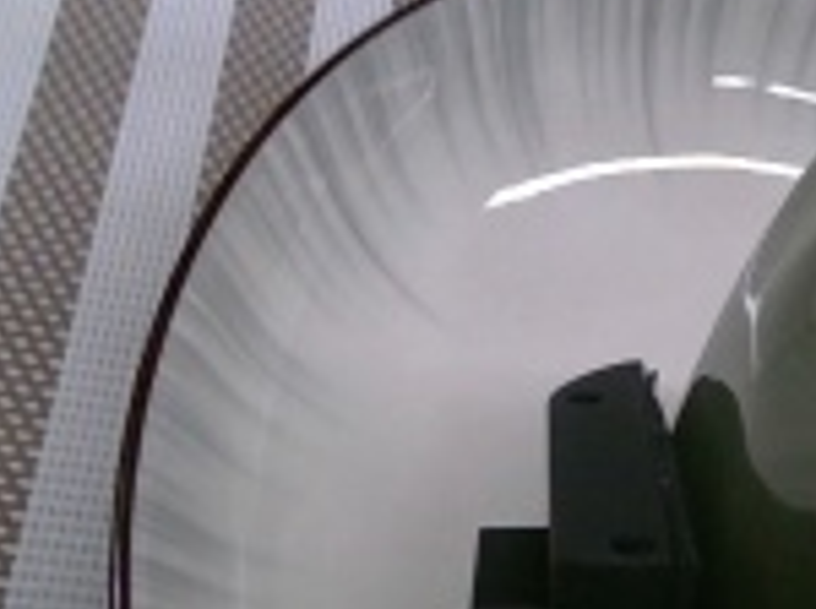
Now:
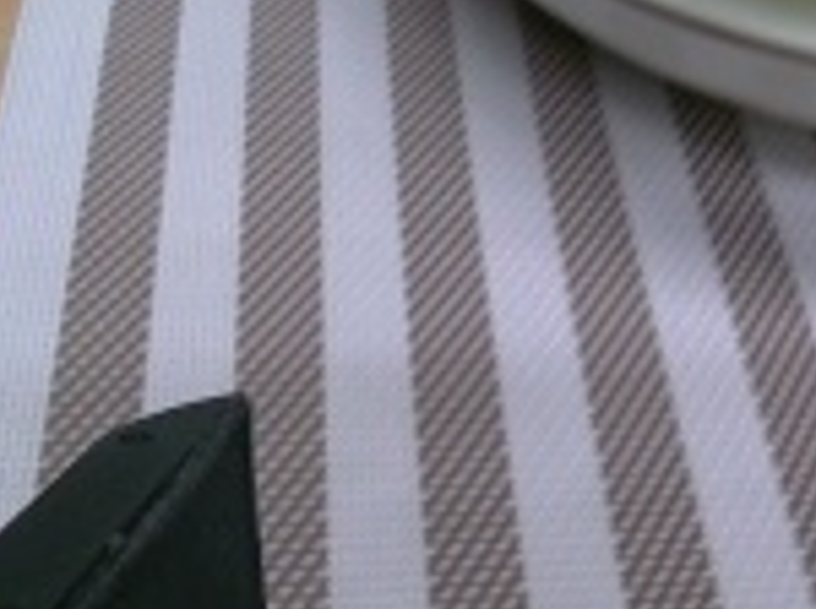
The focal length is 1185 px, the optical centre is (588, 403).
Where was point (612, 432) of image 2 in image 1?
out of view
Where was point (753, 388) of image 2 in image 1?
out of view
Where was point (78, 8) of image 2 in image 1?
out of view
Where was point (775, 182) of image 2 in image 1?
out of view
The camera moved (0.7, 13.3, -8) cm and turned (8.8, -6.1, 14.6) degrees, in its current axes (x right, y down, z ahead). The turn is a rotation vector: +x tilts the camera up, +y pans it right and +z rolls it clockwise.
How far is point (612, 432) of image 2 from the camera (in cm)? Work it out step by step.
Match in image 1: out of view, so can't triangulate
Estimated depth ≈ 15.3 cm
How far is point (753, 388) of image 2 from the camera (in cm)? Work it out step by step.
Match in image 1: out of view, so can't triangulate
Estimated depth ≈ 16.0 cm
